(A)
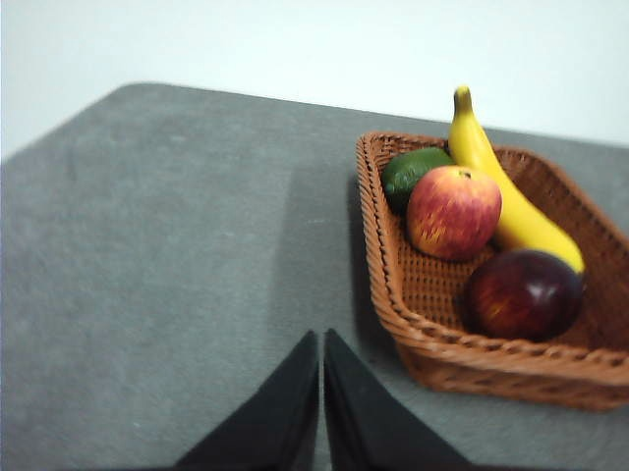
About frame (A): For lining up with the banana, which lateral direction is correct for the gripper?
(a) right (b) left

(a) right

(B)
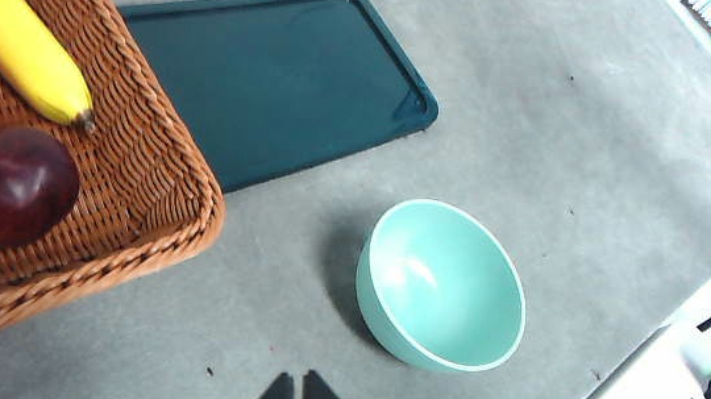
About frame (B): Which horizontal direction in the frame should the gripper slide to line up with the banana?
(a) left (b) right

(a) left

